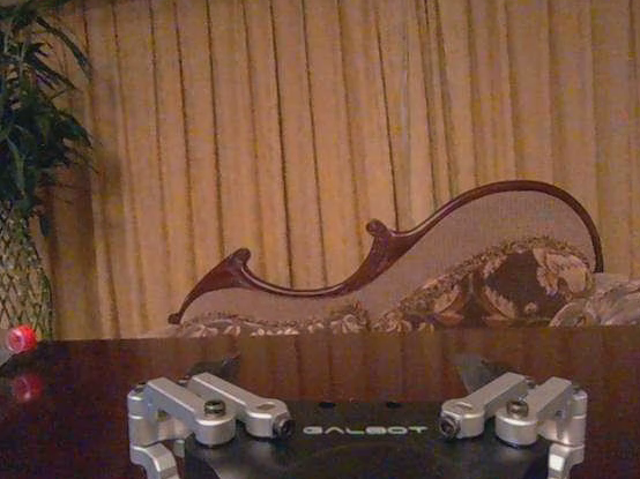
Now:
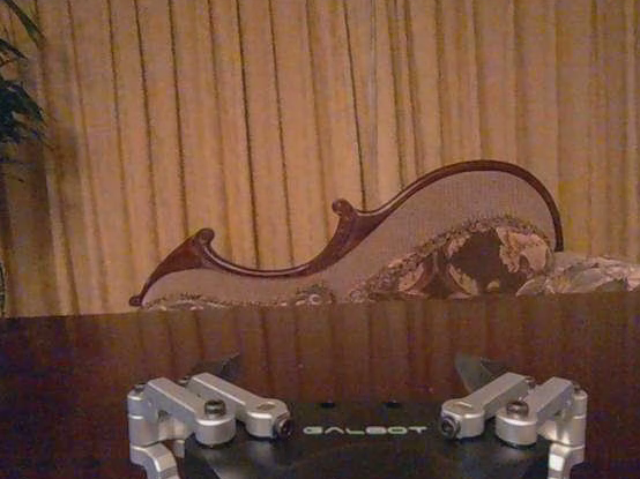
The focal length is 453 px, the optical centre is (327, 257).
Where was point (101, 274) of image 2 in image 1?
[140, 291]
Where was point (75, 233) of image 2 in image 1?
[117, 252]
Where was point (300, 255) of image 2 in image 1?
[334, 275]
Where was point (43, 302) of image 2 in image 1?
[86, 318]
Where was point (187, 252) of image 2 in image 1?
[224, 271]
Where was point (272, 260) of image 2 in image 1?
[306, 279]
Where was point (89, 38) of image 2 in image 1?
[134, 68]
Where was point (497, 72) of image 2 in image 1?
[531, 91]
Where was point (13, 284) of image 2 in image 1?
[59, 301]
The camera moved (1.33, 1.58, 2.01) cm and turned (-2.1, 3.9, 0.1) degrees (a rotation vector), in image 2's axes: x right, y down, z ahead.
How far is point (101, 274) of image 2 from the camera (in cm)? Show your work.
In image 1: (140, 291)
Lens distortion: small
Corrected for the turn = (140, 291) rotated by (2.1, -3.9, -0.1) degrees = (103, 275)
Disparity in x = 103 − 101 = 2 px, too small to triangulate
Estimated depth ≈ 244.7 cm
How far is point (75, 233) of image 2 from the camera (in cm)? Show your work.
In image 1: (117, 252)
Lens distortion: small
Corrected for the turn = (117, 252) rotated by (2.1, -3.9, -0.1) degrees = (78, 235)
Disparity in x = 78 − 75 = 3 px, too small to triangulate
Estimated depth ≈ 243.7 cm
